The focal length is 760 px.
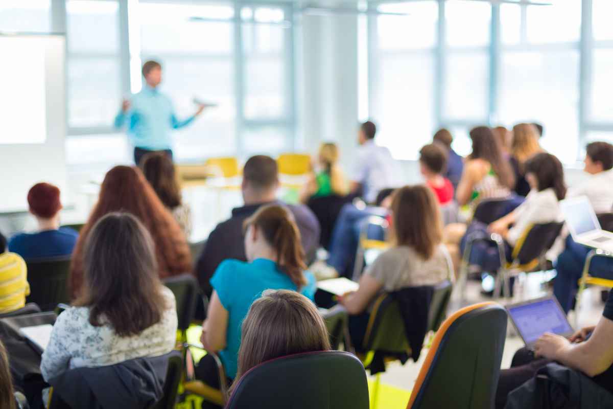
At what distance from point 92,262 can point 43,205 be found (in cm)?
144

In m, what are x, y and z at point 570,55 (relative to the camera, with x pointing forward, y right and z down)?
(8.98, 3.11, -1.75)

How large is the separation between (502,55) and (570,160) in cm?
165

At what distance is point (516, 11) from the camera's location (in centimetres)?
942

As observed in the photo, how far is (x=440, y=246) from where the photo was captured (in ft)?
12.2

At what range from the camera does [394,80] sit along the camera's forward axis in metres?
11.1

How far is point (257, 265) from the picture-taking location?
287 centimetres

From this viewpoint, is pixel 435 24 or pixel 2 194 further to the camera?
pixel 435 24

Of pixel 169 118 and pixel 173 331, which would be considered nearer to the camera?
pixel 173 331

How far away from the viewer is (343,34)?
36.0 ft

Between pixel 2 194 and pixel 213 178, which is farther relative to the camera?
pixel 213 178

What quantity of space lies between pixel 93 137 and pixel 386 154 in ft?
12.3

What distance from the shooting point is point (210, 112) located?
1024 cm

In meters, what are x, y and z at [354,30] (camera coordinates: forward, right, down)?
(10.97, 0.69, -2.50)

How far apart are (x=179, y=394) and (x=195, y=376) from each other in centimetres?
43

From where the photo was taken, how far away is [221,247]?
157 inches

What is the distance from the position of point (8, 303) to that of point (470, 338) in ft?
6.01

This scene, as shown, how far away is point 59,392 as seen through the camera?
2430mm

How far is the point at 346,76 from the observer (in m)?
11.1

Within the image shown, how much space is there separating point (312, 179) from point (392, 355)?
3.08m

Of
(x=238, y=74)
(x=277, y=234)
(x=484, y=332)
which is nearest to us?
(x=484, y=332)

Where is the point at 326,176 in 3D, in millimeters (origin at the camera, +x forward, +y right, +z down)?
(6500, 172, -237)

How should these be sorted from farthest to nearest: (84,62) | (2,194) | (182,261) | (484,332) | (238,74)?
(238,74) → (84,62) → (2,194) → (182,261) → (484,332)
